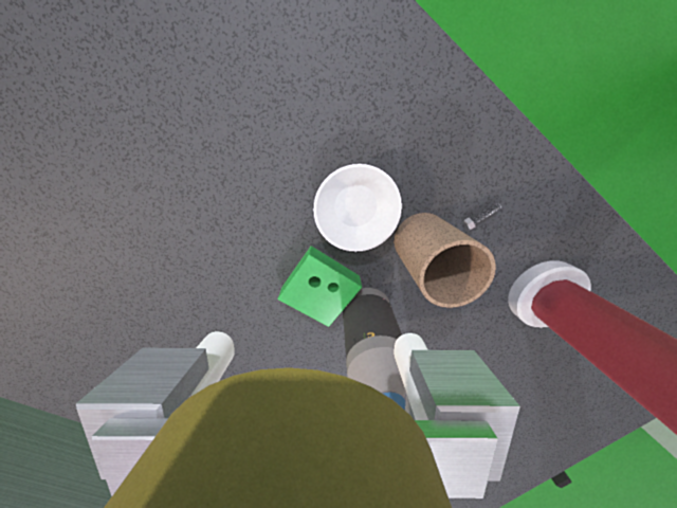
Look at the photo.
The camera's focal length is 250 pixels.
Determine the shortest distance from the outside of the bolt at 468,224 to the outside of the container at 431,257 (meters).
0.02 m
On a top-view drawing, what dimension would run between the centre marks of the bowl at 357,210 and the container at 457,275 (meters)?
0.09 m
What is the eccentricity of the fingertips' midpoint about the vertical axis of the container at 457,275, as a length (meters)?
0.12 m
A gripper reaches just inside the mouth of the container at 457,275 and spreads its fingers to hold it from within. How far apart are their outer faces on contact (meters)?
0.06 m
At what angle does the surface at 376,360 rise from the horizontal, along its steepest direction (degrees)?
57°
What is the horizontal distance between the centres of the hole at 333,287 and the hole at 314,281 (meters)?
0.02 m
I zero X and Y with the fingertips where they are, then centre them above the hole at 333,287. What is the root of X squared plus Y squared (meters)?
0.06 m
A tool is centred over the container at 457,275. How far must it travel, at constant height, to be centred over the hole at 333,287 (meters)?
0.11 m
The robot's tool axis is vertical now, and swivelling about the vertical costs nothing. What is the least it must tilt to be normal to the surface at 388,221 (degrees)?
48°
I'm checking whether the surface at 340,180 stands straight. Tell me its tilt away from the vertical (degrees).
45°
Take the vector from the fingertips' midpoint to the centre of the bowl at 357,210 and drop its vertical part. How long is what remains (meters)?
0.04 m
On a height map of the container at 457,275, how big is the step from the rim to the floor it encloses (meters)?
0.09 m
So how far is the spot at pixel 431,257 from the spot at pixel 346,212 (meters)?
0.11 m
